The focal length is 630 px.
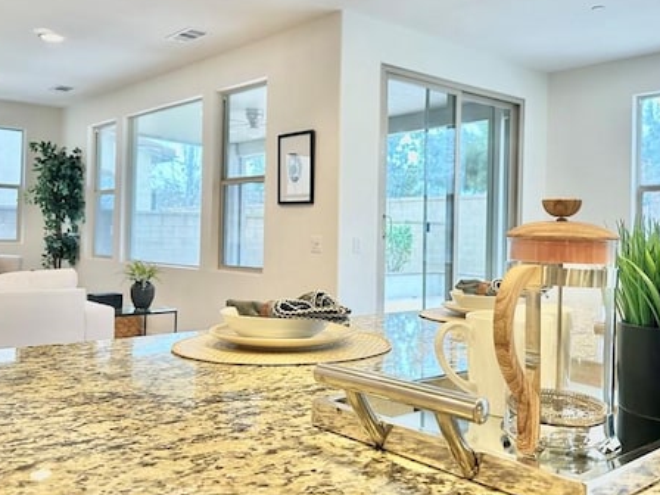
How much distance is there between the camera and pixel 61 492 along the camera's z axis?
1.88 feet

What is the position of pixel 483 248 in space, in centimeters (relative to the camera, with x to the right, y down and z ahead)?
(134, 1, 541)

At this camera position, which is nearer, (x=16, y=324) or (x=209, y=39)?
(x=16, y=324)

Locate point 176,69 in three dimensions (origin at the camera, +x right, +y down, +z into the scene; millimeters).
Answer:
(-1431, -1663, 6005)

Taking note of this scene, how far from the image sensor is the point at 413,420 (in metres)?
0.70

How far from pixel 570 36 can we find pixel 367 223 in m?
2.06

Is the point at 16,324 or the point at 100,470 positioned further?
the point at 16,324

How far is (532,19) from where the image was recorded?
4.19 metres

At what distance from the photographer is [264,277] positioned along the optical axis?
16.2 feet

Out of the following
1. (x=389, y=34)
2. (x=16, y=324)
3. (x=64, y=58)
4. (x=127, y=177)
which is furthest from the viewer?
(x=127, y=177)

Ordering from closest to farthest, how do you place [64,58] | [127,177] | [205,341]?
[205,341], [64,58], [127,177]

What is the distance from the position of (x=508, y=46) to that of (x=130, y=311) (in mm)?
3694

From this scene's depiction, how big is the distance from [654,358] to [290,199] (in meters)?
3.98

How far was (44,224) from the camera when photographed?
26.4ft

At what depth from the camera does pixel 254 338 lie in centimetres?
120

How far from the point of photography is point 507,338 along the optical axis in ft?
1.77

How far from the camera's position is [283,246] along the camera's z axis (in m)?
4.75

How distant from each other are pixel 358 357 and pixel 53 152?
755cm

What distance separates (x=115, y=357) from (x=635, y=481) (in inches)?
35.7

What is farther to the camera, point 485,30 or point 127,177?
point 127,177

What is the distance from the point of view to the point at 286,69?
471cm

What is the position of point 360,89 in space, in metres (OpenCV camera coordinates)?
(0.21, -1.09, 4.32)

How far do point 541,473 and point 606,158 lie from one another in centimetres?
529
